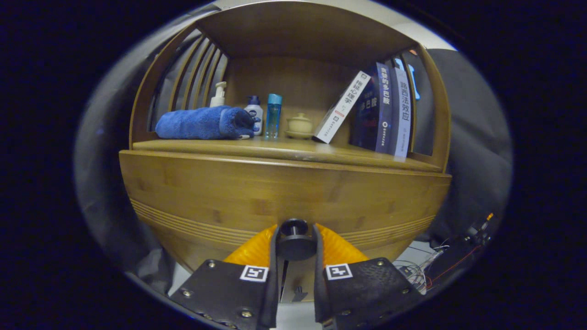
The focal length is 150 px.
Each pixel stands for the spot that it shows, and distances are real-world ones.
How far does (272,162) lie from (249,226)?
0.088 metres

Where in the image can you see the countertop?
[275,149]

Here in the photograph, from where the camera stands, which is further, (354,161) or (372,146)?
(372,146)

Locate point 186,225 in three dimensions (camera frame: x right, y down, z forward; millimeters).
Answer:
(-150, 85, 150)

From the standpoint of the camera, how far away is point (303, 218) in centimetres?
15.4

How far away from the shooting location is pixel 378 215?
164 mm

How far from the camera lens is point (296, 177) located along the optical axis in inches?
5.60

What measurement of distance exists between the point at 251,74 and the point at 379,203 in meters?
0.649

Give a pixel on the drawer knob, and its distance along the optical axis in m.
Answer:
(294, 238), 0.120 m

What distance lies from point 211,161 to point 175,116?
0.601 ft

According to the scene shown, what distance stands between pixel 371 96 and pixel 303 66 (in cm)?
38.6

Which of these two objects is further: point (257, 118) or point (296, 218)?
point (257, 118)

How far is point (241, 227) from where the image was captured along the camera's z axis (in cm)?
15.4

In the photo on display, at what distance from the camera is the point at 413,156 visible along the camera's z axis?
10.25 inches

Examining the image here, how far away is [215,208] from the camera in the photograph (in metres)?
0.146

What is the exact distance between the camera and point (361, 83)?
303 mm

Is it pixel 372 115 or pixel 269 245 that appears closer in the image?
pixel 269 245

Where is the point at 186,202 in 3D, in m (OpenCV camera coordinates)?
(-0.135, 0.044, 0.143)

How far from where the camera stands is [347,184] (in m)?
0.149
